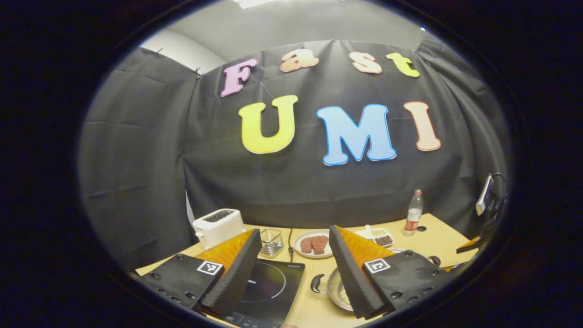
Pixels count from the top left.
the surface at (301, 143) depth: 27.6 inches
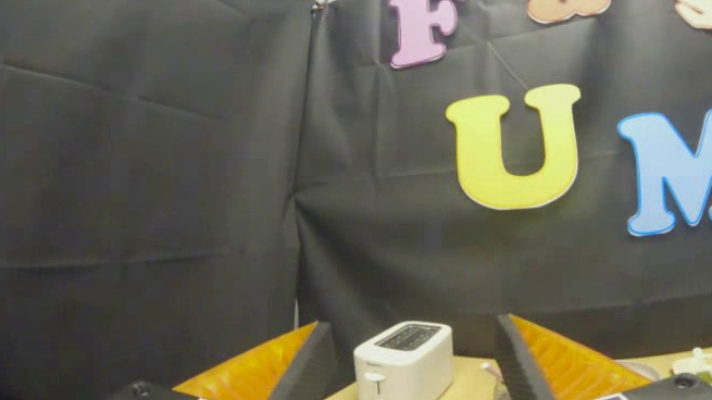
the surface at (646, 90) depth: 23.1 inches
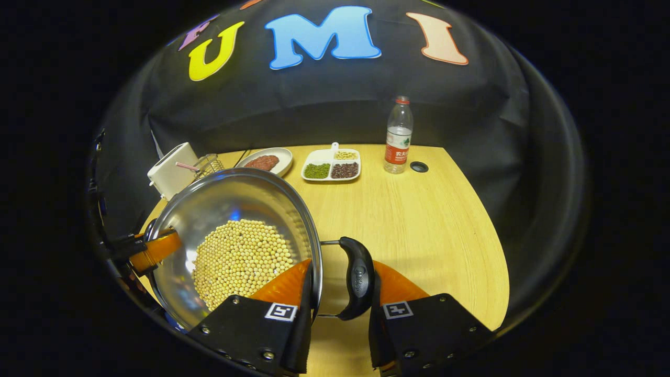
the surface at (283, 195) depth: 6.6 inches
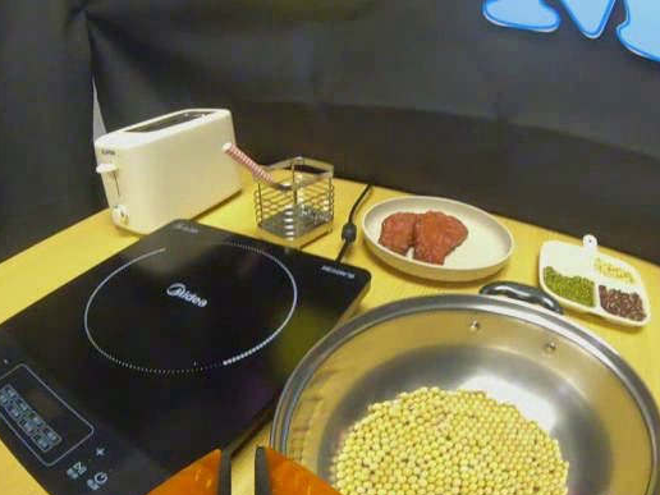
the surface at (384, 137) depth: 26.9 inches
